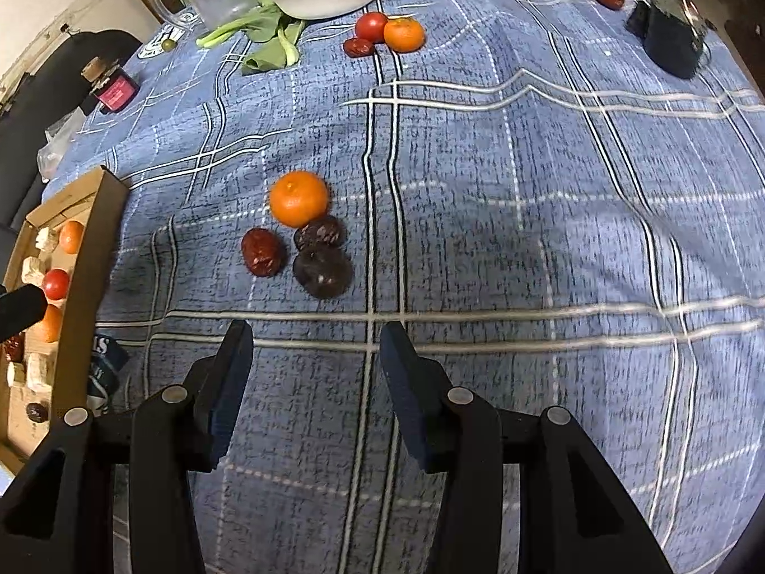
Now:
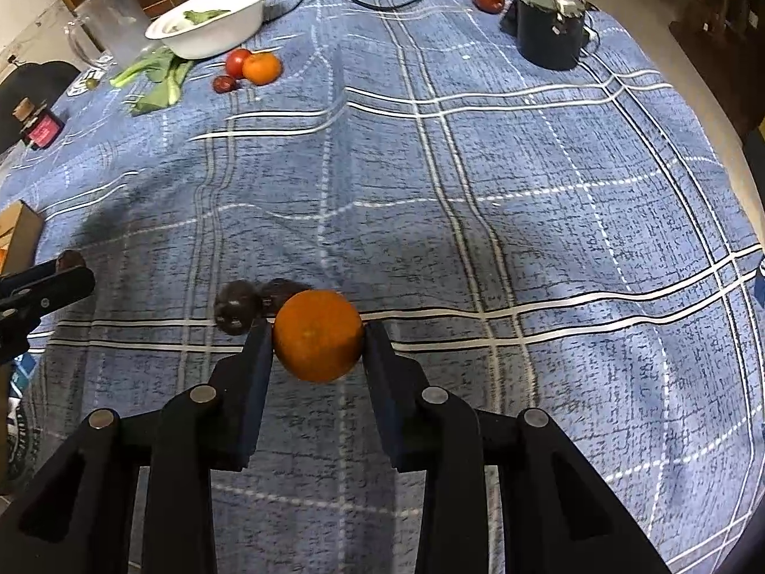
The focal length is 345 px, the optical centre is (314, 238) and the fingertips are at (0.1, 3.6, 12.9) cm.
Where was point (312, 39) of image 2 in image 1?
[459, 11]
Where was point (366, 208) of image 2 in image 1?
[567, 200]
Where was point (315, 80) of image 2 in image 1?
[475, 55]
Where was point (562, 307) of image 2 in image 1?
[715, 309]
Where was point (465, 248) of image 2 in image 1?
[653, 248]
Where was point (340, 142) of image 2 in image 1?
[524, 125]
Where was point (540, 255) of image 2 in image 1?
[703, 259]
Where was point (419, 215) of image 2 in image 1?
[614, 212]
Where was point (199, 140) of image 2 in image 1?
[358, 105]
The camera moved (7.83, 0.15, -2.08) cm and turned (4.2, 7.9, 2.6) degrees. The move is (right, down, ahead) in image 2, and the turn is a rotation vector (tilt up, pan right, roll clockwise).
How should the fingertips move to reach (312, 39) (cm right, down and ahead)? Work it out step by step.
In image 1: (459, 11)
Lens distortion: too large to triangulate
Depth by eye ≈ 26.0 cm
Right of the camera ≈ -0.2 cm
Down from the camera ≈ -17.1 cm
From the fingertips = (right, down, depth) − fingertips = (-0.2, -17.1, 26.0) − (0.1, 3.6, 12.9) = (-0.3, -20.7, 13.1) cm
Would the fingertips close on that exact spot? no
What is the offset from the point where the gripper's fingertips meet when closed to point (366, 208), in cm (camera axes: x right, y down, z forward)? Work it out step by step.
In image 1: (567, 200)
Lens distortion: too large to triangulate
Depth by eye ≈ 17.5 cm
Right of the camera = (x − centre x) × depth / focal length = (366 − 314) × 17.5 / 345 = 2.6 cm
Down from the camera = (y − centre y) × depth / focal length = (208 − 238) × 17.5 / 345 = -1.5 cm
From the fingertips = (right, down, depth) − fingertips = (2.6, -1.5, 17.5) − (0.1, 3.6, 12.9) = (2.5, -5.1, 4.6) cm
Would the fingertips close on that exact spot? no
